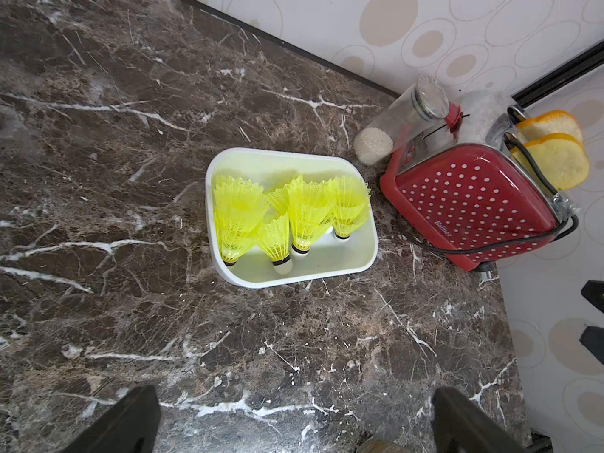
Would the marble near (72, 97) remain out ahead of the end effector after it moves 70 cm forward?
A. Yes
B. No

B

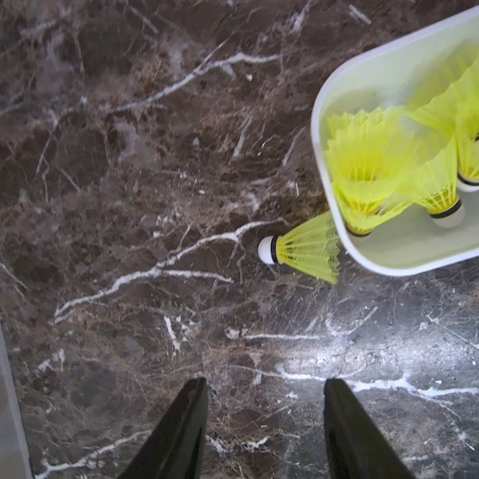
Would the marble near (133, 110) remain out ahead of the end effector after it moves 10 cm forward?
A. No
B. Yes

B

